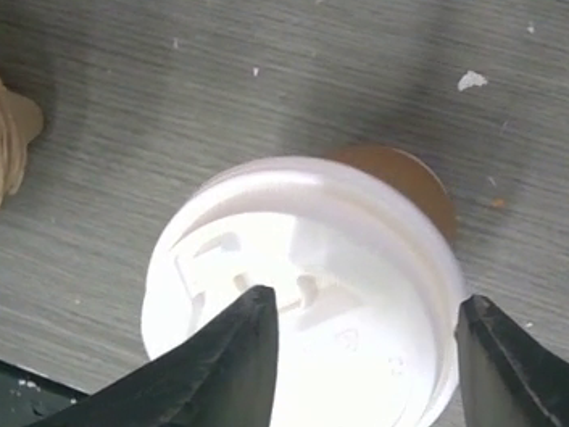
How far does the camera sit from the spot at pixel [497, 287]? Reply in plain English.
The depth of the spot at pixel [497, 287] is 0.263 metres.
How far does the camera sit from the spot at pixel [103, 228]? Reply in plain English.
The depth of the spot at pixel [103, 228] is 0.321 metres.
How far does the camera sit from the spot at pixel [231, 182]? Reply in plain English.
The depth of the spot at pixel [231, 182] is 0.179 metres.
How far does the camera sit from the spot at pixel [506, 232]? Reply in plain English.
The depth of the spot at pixel [506, 232] is 0.256 metres.
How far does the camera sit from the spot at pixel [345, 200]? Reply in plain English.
The depth of the spot at pixel [345, 200] is 0.168 metres.
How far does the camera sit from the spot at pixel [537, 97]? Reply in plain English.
The depth of the spot at pixel [537, 97] is 0.239 metres.
